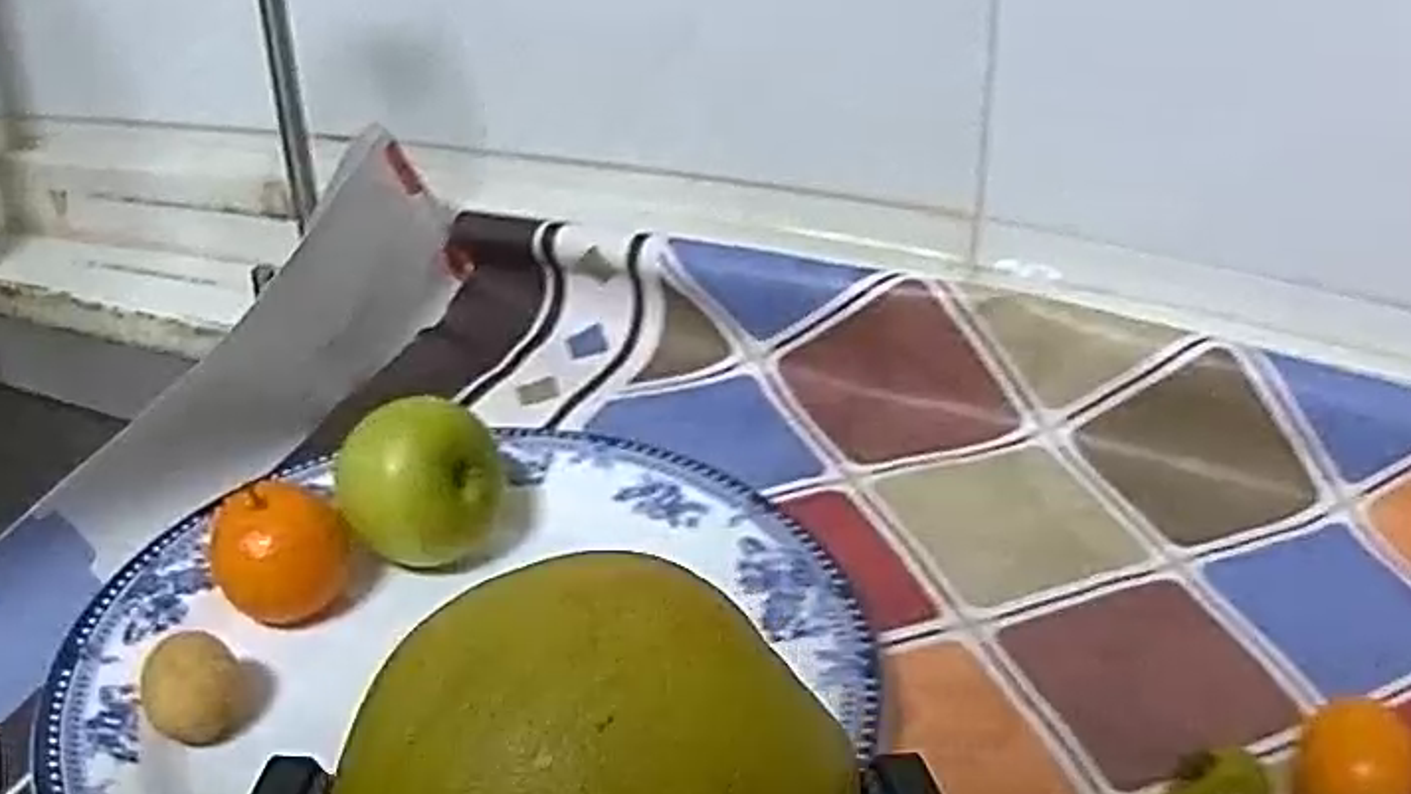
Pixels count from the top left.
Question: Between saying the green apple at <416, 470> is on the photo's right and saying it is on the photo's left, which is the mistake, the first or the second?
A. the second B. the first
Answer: B.

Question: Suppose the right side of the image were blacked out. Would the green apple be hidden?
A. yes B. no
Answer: B.

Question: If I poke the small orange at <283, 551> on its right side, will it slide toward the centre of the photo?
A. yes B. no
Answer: B.

